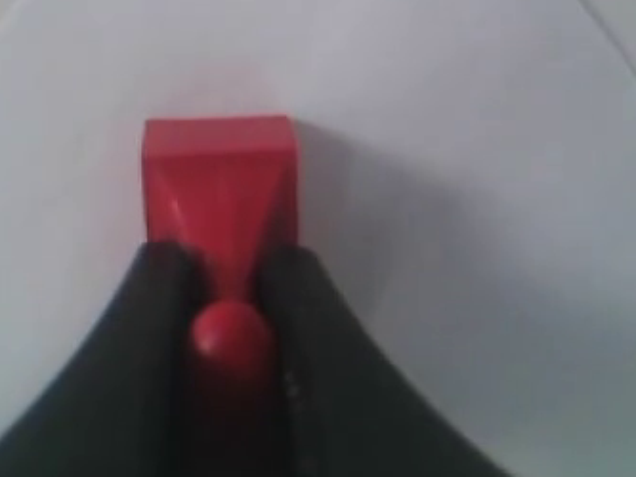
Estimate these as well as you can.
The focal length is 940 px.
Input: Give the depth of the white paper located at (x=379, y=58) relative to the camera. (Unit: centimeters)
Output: 12 cm
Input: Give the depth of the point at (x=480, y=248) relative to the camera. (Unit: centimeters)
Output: 14 cm
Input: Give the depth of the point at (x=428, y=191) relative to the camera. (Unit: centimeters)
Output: 13 cm
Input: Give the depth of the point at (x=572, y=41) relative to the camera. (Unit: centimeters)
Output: 12 cm
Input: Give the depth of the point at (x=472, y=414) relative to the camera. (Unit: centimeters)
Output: 15 cm
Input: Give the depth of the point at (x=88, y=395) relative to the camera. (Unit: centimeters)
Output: 8 cm
